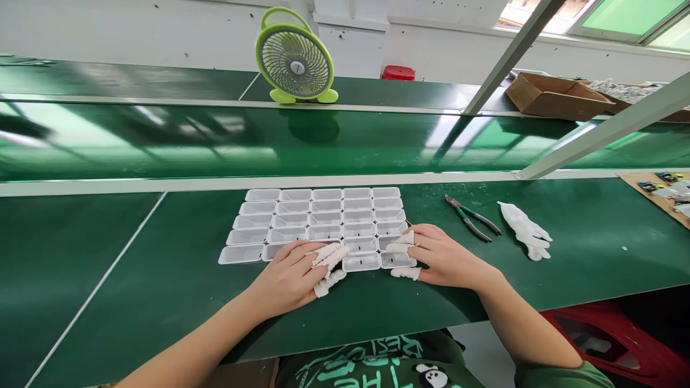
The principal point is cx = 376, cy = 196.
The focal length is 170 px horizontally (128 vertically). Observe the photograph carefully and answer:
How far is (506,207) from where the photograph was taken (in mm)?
399

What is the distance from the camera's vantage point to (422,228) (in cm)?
25.1

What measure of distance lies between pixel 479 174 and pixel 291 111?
737mm

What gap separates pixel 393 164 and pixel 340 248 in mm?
326

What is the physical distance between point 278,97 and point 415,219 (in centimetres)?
69.0

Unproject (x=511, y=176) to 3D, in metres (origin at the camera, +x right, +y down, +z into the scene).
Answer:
(0.386, -0.077, 0.481)

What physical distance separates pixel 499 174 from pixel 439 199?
9.10 inches

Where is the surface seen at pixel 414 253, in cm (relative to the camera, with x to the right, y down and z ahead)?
(5.0, 10.0, 22.4)

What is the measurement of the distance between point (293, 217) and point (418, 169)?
1.144 feet

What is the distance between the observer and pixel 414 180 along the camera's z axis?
429 millimetres

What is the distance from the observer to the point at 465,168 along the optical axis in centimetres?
49.0

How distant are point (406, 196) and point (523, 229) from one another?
0.260 metres

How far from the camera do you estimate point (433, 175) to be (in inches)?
17.73

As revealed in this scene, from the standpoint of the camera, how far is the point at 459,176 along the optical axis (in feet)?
1.504

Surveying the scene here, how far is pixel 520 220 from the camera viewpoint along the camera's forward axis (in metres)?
0.361

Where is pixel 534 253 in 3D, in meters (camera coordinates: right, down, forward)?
(0.313, 0.149, 0.333)

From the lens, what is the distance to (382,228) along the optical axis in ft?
1.131

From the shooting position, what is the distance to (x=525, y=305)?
23.6 cm
